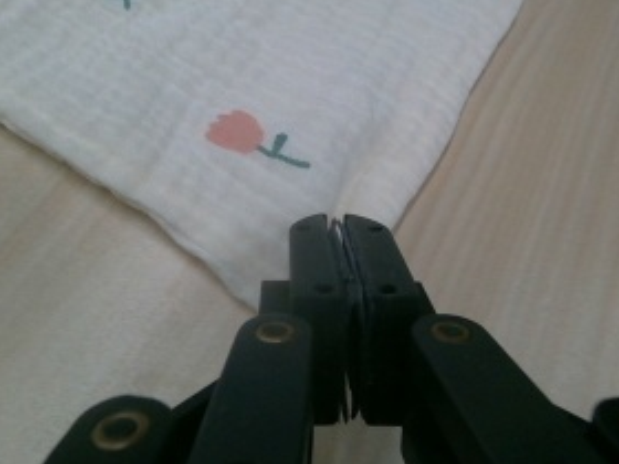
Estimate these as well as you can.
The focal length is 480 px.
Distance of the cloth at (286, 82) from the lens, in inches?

6 inches.

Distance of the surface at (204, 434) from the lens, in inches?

2 inches.

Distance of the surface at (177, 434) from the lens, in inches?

2 inches.

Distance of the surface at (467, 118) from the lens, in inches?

7 inches.

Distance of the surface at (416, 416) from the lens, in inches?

3 inches.

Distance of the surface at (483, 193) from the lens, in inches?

6 inches.

